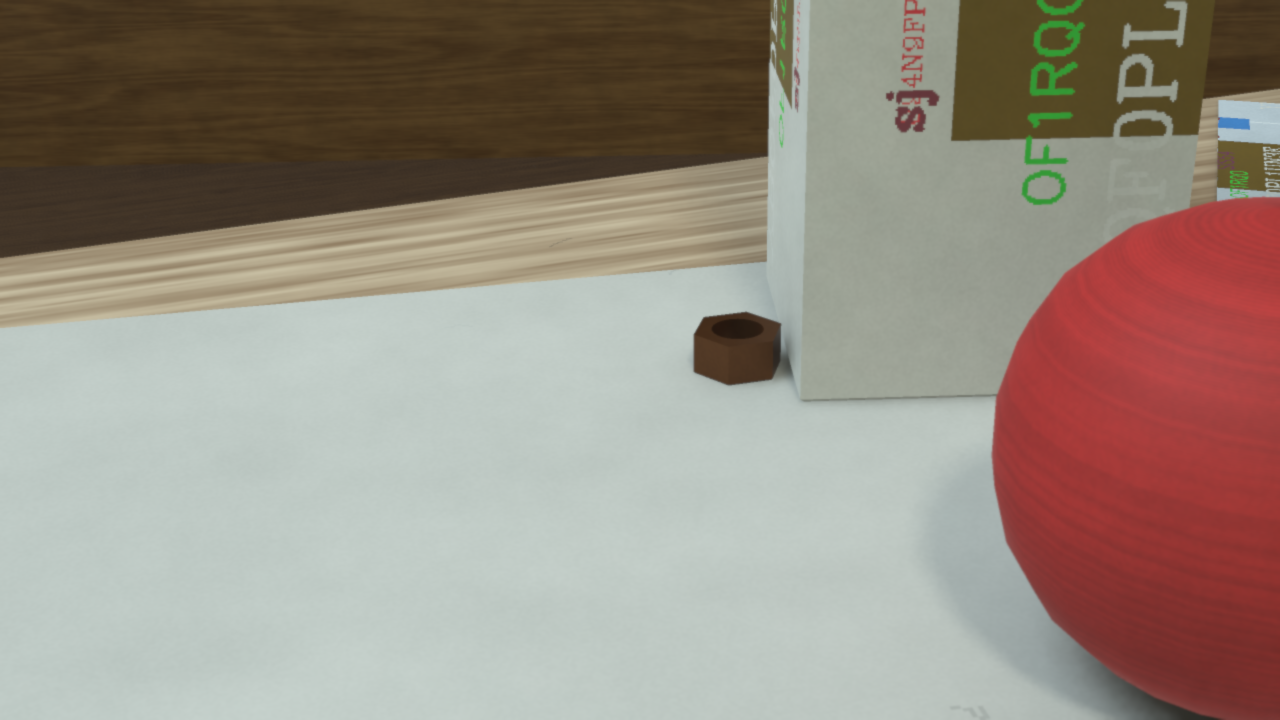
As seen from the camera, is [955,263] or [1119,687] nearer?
[1119,687]

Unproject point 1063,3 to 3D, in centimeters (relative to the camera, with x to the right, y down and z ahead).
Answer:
(7.4, -6.2, 28.9)

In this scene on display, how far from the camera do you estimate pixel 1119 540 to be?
20.1 centimetres

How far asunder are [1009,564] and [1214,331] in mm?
77

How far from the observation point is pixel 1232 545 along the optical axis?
19.2 cm

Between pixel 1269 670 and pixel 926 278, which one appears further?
pixel 926 278

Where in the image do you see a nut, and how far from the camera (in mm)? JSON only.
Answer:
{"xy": [737, 348], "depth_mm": 324}

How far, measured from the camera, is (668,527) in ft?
0.907

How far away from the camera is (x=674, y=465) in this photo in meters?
0.297

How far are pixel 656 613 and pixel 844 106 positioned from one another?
10.0cm

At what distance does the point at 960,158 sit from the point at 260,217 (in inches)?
101.67

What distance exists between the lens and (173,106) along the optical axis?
302.1 cm

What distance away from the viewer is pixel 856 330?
0.313 metres

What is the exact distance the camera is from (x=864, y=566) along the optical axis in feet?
0.866

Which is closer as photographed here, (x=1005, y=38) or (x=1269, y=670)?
(x=1269, y=670)

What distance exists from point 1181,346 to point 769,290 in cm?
17.9

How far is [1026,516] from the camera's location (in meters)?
0.215

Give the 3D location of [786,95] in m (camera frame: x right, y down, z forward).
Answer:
(0.029, -0.052, 0.328)
